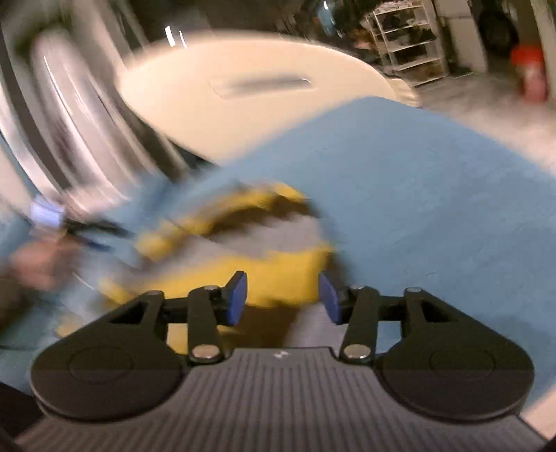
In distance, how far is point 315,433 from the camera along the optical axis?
0.034 meters

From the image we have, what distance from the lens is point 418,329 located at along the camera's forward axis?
6.2 cm

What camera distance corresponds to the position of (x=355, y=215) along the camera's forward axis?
1.066ft

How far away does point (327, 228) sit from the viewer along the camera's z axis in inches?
12.83

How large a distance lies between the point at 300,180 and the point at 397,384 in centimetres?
43.4

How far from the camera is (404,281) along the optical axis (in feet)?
0.732

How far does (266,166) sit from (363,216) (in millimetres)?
334

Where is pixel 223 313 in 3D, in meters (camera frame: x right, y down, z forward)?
(-0.021, 0.034, 0.088)

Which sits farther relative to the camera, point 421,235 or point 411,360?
point 421,235

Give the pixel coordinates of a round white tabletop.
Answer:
(243, 90)

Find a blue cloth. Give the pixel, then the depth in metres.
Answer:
(399, 194), 0.321 metres

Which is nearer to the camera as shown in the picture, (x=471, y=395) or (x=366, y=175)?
(x=471, y=395)

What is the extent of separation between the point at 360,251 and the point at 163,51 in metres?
0.991

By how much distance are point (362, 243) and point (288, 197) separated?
0.168 m

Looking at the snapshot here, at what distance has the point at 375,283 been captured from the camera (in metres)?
0.234

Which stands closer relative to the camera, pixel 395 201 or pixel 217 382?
pixel 217 382

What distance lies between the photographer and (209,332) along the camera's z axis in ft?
0.215

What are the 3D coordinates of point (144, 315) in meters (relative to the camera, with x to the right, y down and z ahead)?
(-0.050, 0.034, 0.079)

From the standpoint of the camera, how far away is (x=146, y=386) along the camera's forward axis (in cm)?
4.1
